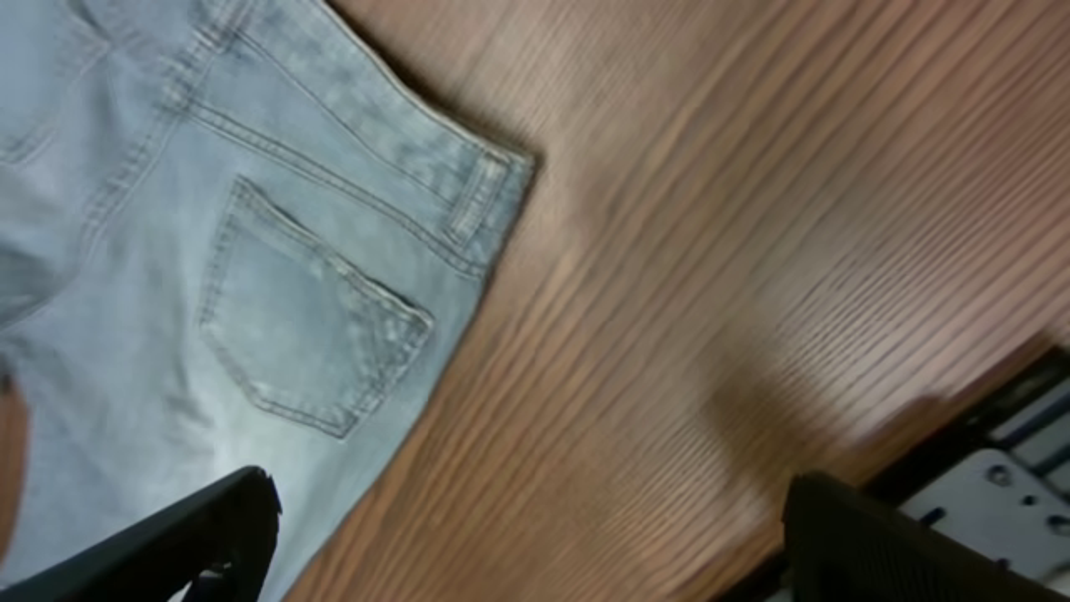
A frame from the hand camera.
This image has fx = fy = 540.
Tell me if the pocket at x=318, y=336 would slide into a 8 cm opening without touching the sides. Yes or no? No
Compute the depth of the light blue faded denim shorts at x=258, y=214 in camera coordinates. 30.5 cm
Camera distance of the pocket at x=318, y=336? 32.3 cm
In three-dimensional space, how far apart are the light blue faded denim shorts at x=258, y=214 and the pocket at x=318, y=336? 7.7 cm
